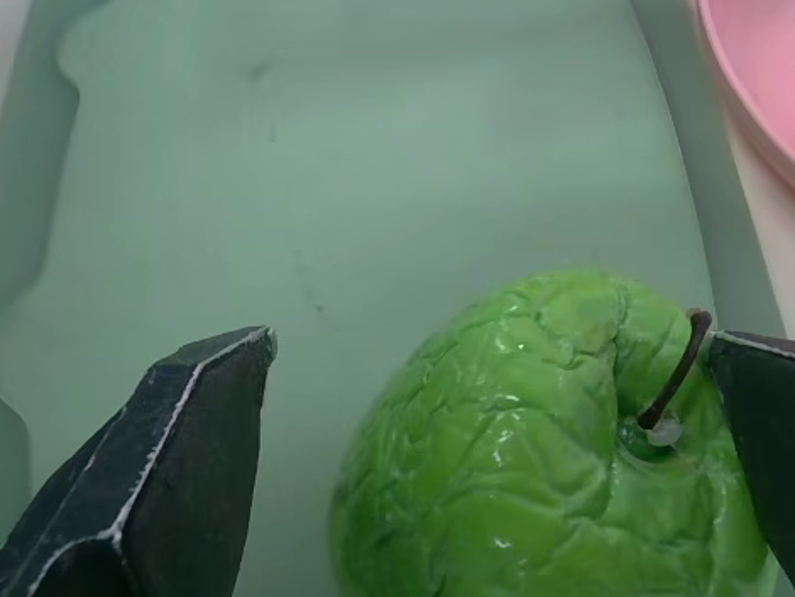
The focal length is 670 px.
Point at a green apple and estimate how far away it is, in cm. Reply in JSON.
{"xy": [511, 513], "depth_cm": 7.6}
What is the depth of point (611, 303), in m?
0.095
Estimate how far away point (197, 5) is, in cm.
20.9
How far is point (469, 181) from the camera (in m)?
0.183
